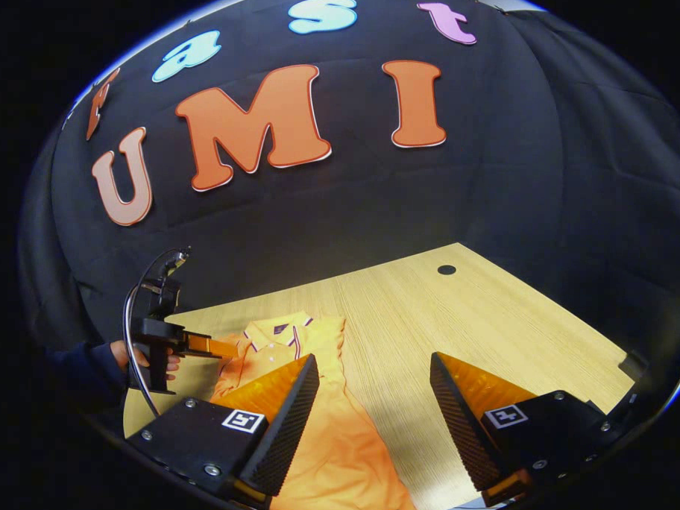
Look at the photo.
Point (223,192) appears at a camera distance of 0.51 m.
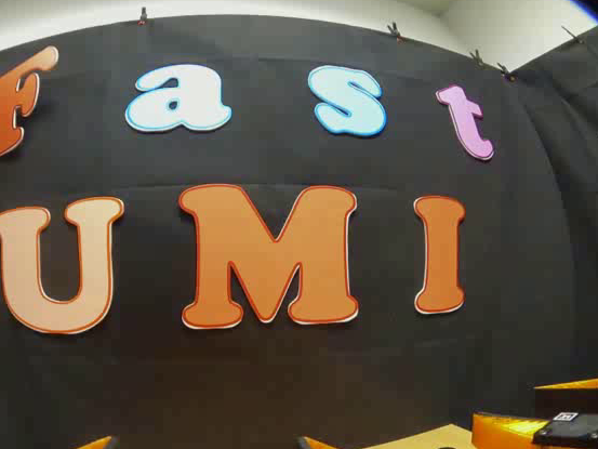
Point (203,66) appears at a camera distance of 0.78 m.
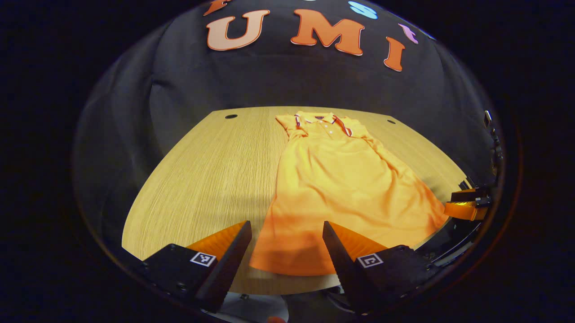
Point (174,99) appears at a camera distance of 0.46 m.
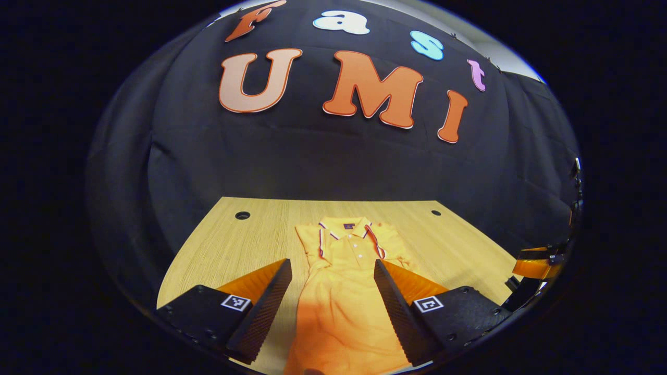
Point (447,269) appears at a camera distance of 0.36 m.
